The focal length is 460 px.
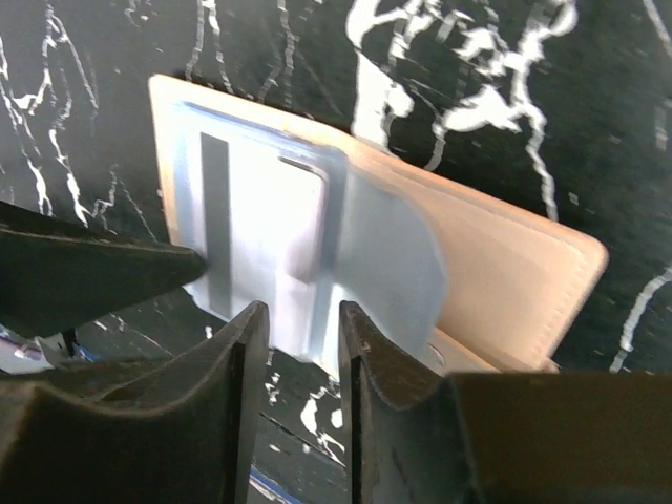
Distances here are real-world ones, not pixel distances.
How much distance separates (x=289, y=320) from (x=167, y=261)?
0.173 ft

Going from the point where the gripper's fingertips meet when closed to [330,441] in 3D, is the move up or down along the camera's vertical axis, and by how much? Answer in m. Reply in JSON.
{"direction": "down", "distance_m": 0.077}

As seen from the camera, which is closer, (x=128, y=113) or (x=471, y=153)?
(x=471, y=153)

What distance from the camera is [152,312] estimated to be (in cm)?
26.0

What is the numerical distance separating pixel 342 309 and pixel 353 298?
0.90 inches

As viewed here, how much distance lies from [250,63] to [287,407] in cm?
16.8

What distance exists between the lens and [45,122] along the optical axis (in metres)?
0.22

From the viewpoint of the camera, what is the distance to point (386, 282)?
5.92 inches

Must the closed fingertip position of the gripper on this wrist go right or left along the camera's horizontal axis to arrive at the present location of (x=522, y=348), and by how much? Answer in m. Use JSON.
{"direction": "right", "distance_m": 0.069}

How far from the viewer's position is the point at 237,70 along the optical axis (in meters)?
0.15

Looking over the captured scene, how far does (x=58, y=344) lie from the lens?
1.171ft

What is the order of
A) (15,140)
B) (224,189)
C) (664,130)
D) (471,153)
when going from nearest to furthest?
(664,130), (471,153), (224,189), (15,140)

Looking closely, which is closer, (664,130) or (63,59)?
(664,130)

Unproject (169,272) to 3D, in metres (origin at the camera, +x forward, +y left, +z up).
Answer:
(0.179, 0.066, -0.008)

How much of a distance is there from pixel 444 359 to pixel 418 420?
108 millimetres

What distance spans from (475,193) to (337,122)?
0.05 meters

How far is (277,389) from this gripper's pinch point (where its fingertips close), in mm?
99

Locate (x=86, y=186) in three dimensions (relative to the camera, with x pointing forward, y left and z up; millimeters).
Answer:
(232, 130, 34)

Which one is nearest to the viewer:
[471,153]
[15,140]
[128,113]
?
[471,153]

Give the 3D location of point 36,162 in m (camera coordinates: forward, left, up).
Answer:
(0.247, 0.166, 0.050)

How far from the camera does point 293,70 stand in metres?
0.14

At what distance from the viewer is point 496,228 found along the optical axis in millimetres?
127

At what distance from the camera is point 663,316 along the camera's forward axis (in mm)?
122

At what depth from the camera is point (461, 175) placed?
131mm

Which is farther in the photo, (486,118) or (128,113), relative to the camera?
(128,113)

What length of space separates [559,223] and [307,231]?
2.98 inches

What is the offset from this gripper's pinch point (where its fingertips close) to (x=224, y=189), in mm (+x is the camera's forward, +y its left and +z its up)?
(11, 28, 41)
